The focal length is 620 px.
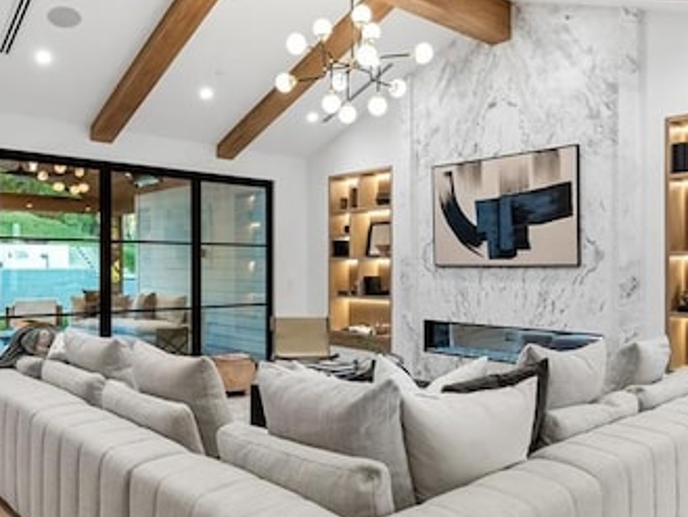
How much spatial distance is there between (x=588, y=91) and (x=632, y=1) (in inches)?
31.3

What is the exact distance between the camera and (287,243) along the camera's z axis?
8.20 meters

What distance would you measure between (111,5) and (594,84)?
3991 mm

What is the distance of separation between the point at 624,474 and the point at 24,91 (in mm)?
5713

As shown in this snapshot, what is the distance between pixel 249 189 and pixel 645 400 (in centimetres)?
594

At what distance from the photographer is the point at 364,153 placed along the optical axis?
7.55 m

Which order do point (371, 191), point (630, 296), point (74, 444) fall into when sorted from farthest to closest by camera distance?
1. point (371, 191)
2. point (630, 296)
3. point (74, 444)

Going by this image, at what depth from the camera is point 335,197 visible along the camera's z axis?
8.10m

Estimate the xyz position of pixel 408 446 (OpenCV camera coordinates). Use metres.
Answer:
(0.20, 0.57, 1.87)

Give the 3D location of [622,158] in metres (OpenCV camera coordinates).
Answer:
(2.29, -0.82, 5.16)

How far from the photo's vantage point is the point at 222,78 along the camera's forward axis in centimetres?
618

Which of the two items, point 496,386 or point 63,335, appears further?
point 63,335

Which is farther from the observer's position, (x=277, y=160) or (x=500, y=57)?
(x=277, y=160)

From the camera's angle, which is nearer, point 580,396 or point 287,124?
point 580,396

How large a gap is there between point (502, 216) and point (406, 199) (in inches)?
51.2

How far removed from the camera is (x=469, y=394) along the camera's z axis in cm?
210

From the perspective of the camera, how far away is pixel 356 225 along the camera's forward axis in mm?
7842

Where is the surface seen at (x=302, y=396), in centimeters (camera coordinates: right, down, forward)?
(-13, 44, 197)

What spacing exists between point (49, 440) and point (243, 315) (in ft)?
17.6

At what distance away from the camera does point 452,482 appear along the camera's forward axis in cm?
186

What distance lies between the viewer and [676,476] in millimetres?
2388

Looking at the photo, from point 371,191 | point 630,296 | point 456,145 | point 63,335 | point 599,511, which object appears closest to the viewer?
point 599,511

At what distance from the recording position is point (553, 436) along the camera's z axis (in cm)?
232
